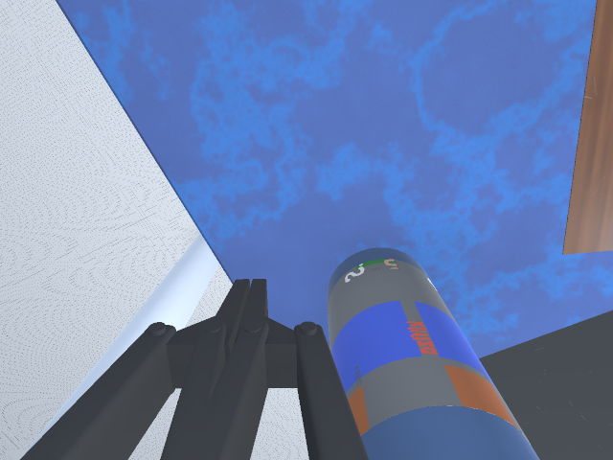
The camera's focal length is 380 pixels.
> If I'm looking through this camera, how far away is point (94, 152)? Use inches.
38.8 in
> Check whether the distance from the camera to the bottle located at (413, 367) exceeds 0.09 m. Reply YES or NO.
YES
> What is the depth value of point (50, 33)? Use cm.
89.0 cm
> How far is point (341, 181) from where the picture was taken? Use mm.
192 mm
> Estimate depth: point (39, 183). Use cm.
101.6 cm
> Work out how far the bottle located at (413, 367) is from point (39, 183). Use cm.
118.0 cm
